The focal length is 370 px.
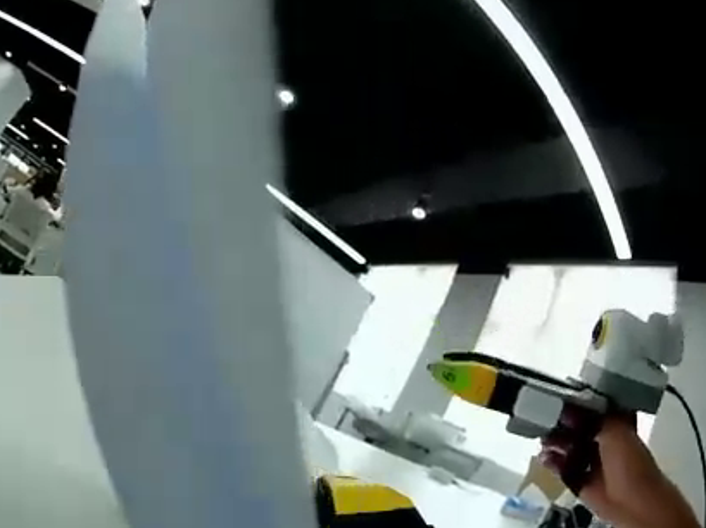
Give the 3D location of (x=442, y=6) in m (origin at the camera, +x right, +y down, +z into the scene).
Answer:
(0.582, -1.549, 1.733)

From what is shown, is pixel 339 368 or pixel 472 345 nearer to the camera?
pixel 339 368

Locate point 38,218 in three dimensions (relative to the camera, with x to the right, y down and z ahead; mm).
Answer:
(-2832, -527, 2399)

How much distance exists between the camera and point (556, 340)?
8.590ft

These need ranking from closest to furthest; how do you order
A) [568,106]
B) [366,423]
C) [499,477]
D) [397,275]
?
[568,106], [499,477], [366,423], [397,275]

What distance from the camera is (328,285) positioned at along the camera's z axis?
1606mm

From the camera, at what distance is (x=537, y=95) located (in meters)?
1.967

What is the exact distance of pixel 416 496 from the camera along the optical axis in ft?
2.125

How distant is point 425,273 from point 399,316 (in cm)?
62.2

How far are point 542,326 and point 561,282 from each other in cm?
46.6

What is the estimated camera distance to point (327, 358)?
63.45 inches

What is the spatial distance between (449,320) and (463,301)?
9.68 inches

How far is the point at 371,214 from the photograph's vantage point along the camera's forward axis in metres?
4.232

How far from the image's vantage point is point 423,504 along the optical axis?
0.581 meters

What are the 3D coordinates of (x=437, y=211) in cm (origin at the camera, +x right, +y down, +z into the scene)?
(85.5, -53.6, 358.4)

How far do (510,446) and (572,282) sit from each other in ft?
4.926

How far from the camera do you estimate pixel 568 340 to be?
2.538m

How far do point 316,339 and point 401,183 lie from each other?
229.4cm

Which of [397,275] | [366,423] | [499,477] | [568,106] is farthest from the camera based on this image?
[397,275]

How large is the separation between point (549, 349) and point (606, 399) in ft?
9.423

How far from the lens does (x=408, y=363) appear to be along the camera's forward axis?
3.639m

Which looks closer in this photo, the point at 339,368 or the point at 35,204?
the point at 339,368

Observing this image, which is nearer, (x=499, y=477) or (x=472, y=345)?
(x=499, y=477)
